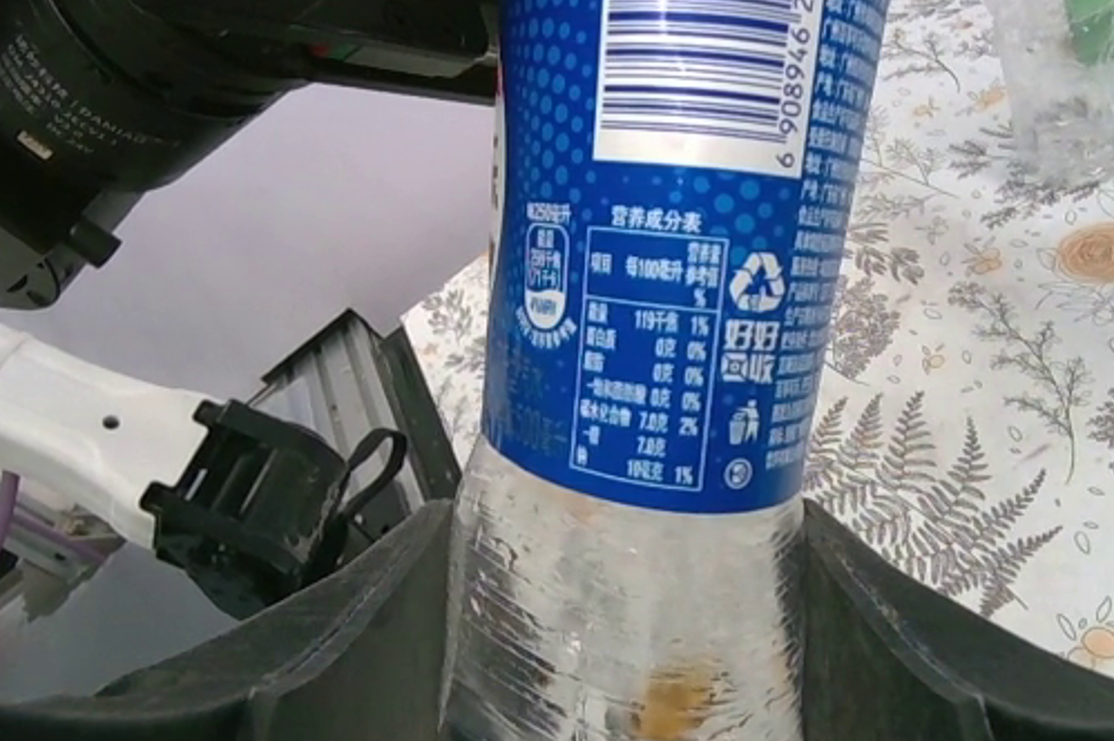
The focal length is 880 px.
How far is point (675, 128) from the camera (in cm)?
9.9
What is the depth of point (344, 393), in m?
0.68
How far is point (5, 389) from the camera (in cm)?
37.4
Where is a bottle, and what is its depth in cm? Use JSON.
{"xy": [693, 10], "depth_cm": 9.6}
